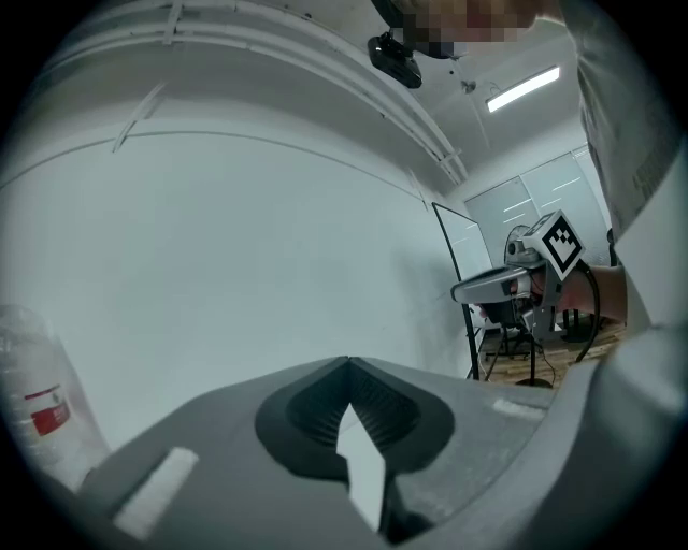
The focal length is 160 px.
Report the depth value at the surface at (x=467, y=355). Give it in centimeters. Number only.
146
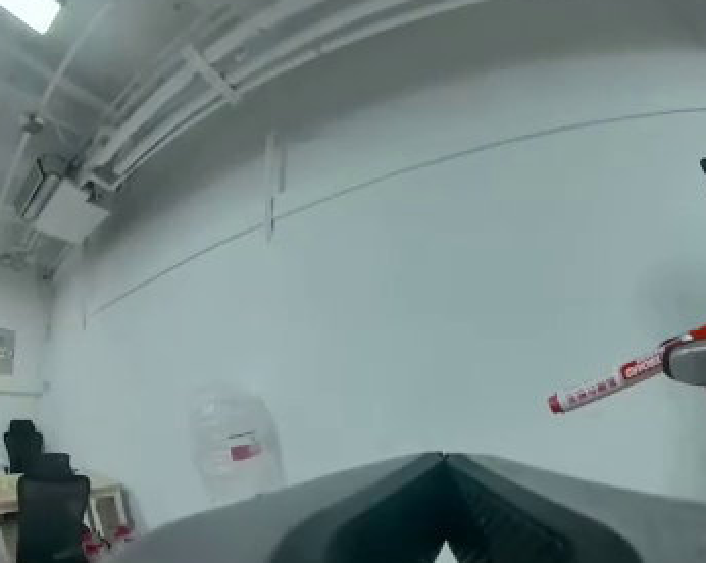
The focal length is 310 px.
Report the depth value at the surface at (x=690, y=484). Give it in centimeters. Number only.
47
